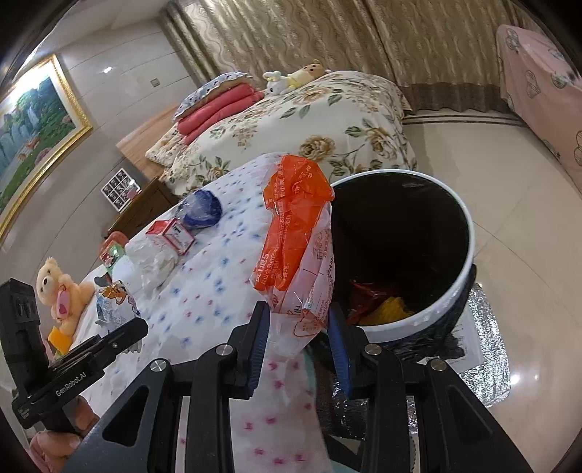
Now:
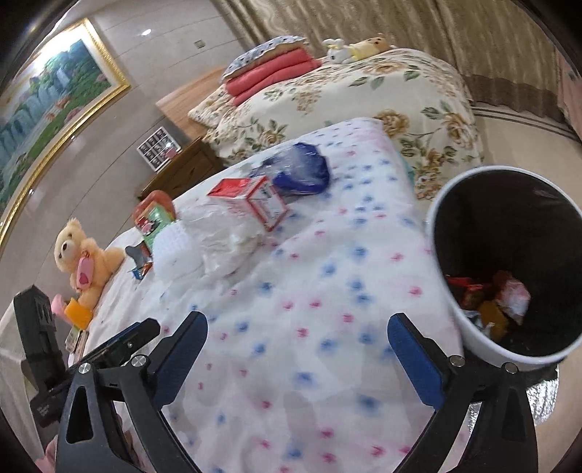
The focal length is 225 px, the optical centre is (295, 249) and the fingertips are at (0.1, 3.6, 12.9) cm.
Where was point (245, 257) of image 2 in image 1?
[167, 274]
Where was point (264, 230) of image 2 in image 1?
[177, 255]
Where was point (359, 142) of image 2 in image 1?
[251, 178]
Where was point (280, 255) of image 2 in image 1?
[183, 270]
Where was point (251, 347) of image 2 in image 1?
[164, 328]
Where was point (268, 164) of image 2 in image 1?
[179, 208]
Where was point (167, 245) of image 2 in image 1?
[120, 271]
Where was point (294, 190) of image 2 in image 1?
[197, 225]
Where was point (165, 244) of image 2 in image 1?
[119, 271]
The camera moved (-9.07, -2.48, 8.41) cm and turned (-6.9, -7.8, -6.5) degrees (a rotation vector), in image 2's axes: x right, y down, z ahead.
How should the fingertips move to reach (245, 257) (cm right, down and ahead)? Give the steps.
Same point in image 1: (167, 274)
Lens distortion: too large to triangulate
Depth by eye ~ 20.1 cm
Right of the camera = (x - centre x) * depth / focal length = (245 - 295) * 20.1 / 225 = -4.5 cm
Down from the camera = (y - centre y) * depth / focal length = (257 - 249) * 20.1 / 225 = 0.7 cm
From the fingertips = (right, down, depth) - fingertips = (-4.5, 0.7, 20.1) - (0.1, 3.6, 12.9) = (-4.6, -2.9, 7.2) cm
If I closed now, would that point be between the fingertips? no
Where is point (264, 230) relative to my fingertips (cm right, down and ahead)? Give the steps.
Same point in image 1: (177, 255)
Lens distortion: too large to triangulate
Depth by eye ~ 20.6 cm
Right of the camera = (x - centre x) * depth / focal length = (264 - 295) * 20.6 / 225 = -2.8 cm
Down from the camera = (y - centre y) * depth / focal length = (230 - 249) * 20.6 / 225 = -1.7 cm
From the fingertips = (right, down, depth) - fingertips = (-2.8, -1.7, 20.6) - (0.1, 3.6, 12.9) = (-2.9, -5.3, 7.7) cm
If I closed now, would that point be between the fingertips? no
